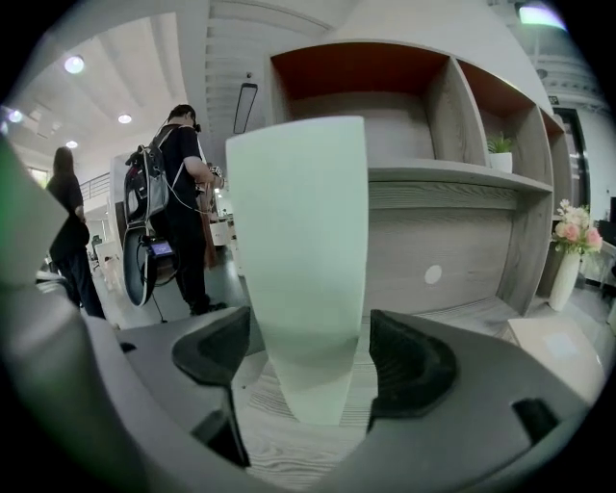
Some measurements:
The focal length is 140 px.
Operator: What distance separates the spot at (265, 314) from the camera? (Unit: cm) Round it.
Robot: 7
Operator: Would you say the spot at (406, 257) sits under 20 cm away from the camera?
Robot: No.
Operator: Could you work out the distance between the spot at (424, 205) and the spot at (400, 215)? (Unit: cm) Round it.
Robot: 6
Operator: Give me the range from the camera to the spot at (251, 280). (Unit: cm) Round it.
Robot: 7
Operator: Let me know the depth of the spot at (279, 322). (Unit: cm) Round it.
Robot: 7
